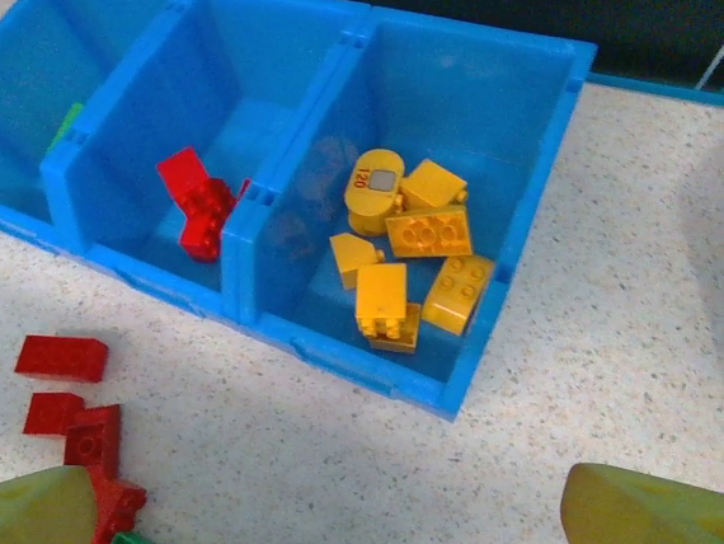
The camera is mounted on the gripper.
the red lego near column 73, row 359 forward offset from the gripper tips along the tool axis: 257 millimeters
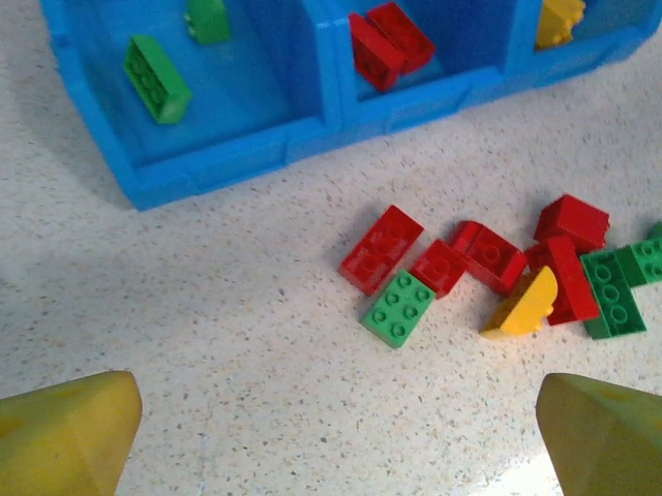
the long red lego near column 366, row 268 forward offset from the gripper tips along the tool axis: 184 millimeters
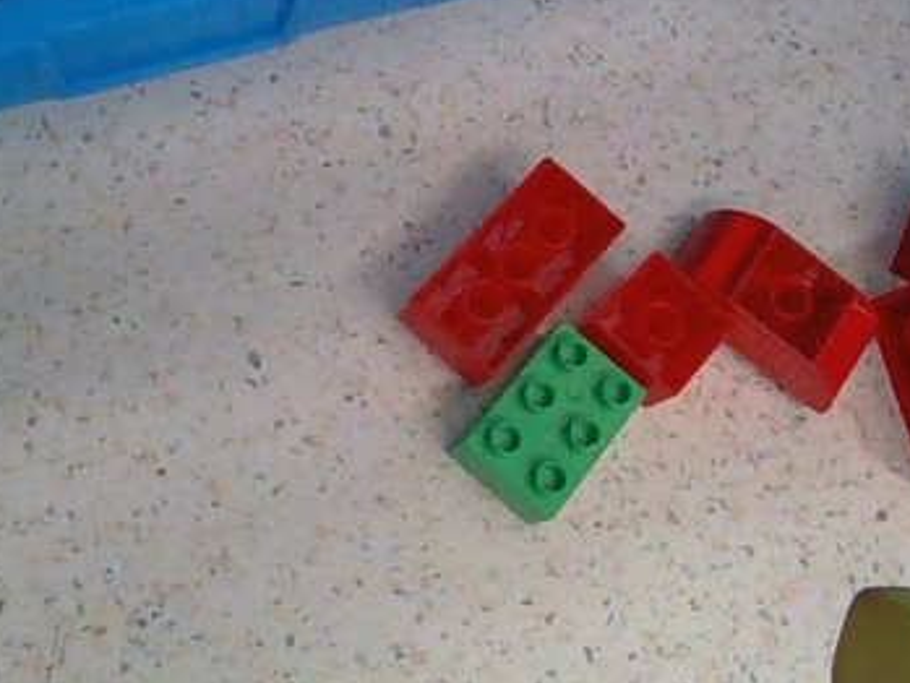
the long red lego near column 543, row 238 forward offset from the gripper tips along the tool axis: 202 millimeters
